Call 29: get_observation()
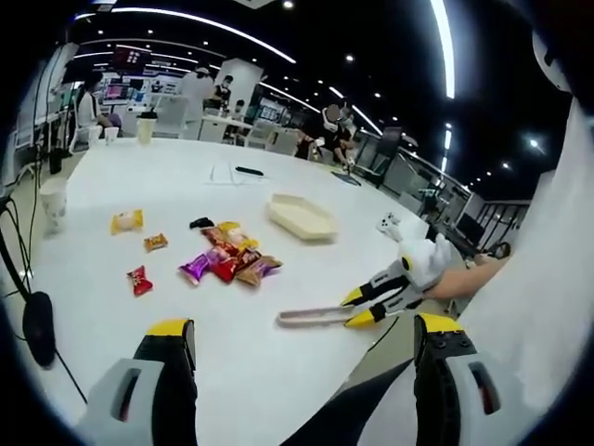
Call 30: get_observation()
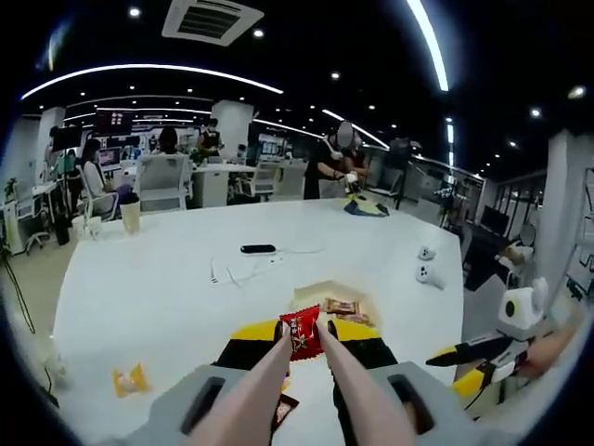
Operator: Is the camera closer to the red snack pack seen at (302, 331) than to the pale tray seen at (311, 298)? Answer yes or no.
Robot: Yes
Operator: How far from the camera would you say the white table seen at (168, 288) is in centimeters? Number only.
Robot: 37.8
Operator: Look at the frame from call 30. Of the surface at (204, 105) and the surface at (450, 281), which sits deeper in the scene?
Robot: surface at (204, 105)
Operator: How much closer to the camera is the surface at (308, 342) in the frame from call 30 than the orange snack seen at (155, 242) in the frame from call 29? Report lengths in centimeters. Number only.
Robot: 15.2
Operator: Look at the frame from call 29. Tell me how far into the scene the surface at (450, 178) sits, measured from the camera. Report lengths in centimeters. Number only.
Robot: 448.7
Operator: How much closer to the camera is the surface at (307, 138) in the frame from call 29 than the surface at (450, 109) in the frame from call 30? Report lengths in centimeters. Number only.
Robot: 78.0
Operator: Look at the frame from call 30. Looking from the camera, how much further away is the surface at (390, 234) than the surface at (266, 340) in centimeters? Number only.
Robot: 100.0
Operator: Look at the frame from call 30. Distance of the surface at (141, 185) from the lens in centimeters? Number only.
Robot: 118.0
